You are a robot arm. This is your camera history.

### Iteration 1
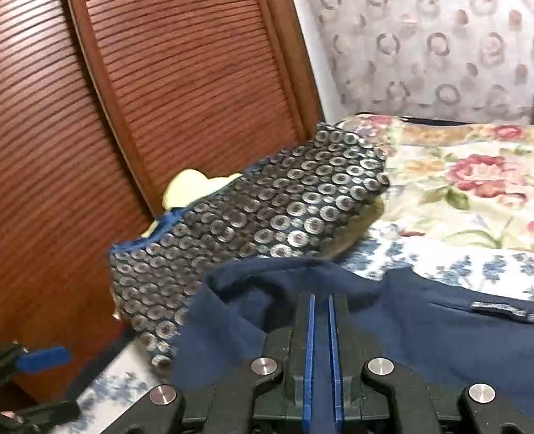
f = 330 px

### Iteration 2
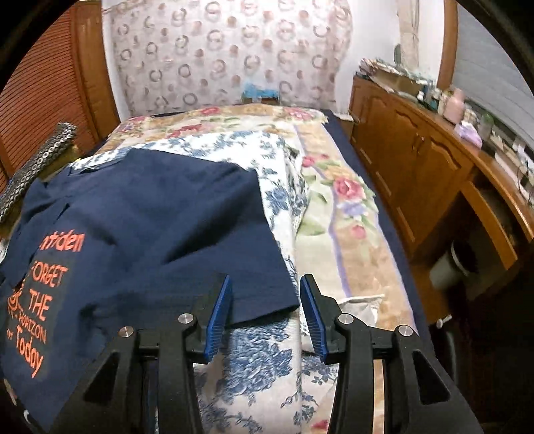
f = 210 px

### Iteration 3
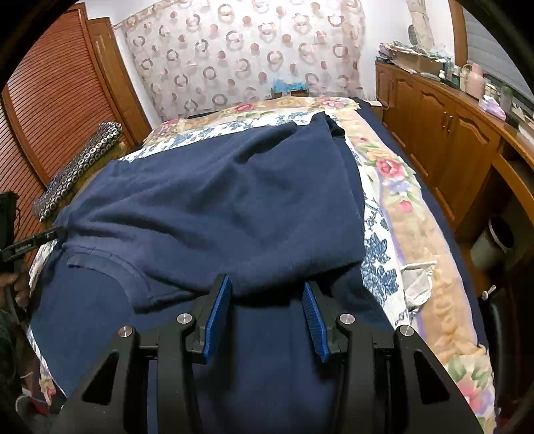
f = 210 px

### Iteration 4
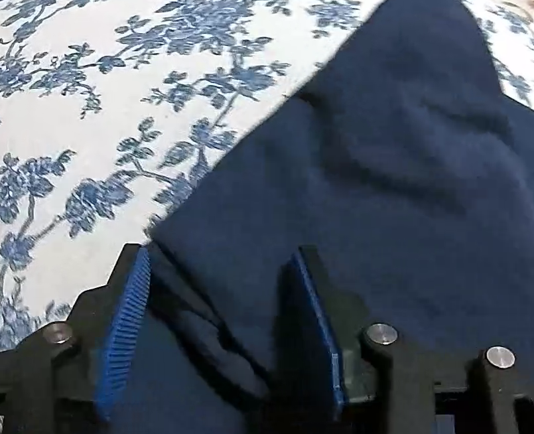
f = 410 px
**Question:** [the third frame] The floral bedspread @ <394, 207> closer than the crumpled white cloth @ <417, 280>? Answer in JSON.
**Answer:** {"answer": false}

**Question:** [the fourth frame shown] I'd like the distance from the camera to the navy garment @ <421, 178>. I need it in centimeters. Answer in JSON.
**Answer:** {"answer_cm": 14.4}

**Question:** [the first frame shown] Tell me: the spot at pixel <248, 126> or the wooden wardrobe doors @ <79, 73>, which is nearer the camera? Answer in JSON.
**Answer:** {"answer": "wooden wardrobe doors @ <79, 73>"}

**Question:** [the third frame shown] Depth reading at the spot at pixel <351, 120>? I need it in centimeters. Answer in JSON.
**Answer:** {"answer_cm": 87.9}

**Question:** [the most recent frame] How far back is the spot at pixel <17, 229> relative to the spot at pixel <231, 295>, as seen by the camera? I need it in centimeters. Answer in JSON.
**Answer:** {"answer_cm": 2.6}

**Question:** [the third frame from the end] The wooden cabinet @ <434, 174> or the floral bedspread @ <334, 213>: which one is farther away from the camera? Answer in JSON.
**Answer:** {"answer": "wooden cabinet"}

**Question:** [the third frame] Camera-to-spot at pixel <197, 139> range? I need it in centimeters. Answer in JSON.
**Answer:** {"answer_cm": 34.1}

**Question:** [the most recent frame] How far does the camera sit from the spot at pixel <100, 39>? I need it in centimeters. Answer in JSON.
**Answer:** {"answer_cm": 21.1}

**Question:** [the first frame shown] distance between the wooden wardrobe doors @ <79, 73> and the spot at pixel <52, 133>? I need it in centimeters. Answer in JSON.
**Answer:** {"answer_cm": 16.8}

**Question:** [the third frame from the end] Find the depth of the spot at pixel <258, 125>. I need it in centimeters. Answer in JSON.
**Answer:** {"answer_cm": 97.5}

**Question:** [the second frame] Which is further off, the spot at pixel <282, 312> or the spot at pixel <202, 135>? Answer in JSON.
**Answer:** {"answer": "spot at pixel <202, 135>"}

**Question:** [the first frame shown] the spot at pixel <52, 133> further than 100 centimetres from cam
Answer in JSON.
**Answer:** {"answer": false}

